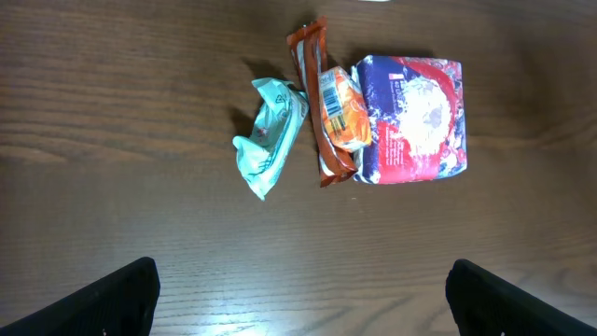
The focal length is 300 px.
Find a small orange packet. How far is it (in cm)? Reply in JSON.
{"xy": [345, 117], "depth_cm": 27.8}
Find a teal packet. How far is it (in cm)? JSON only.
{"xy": [262, 149], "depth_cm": 27.8}
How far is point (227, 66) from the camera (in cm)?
32.2
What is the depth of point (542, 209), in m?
0.44
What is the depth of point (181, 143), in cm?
30.9
